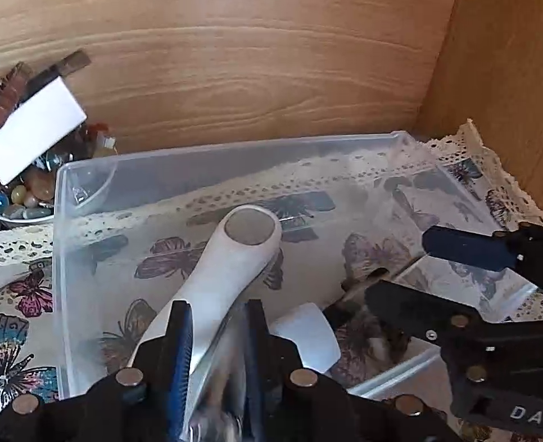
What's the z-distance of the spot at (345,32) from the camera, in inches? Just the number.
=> 12.4
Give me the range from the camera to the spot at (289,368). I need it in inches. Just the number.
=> 3.3
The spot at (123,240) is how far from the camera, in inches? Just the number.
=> 8.7
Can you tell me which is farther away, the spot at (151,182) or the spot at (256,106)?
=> spot at (256,106)
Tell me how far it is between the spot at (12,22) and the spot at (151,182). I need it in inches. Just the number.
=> 6.5
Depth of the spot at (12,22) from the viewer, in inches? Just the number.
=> 6.5
